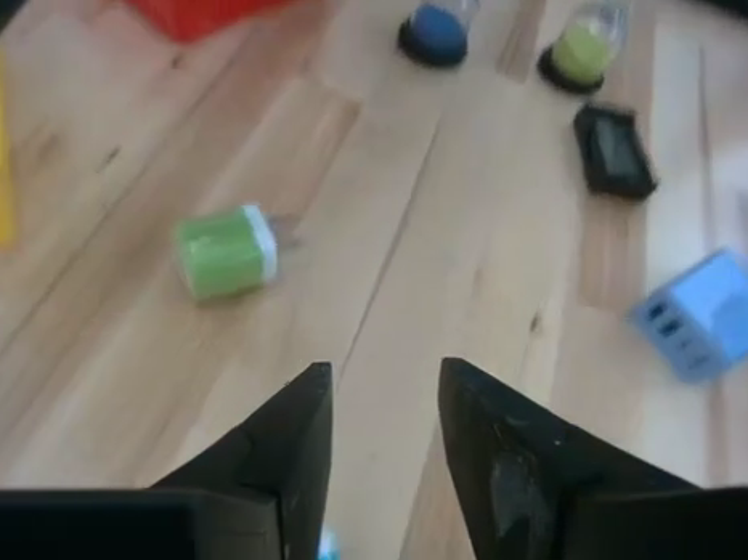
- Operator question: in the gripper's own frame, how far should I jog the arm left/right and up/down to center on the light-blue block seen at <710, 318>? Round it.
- 16cm right; 4cm down
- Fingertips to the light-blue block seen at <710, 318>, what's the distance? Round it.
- roughly 20cm
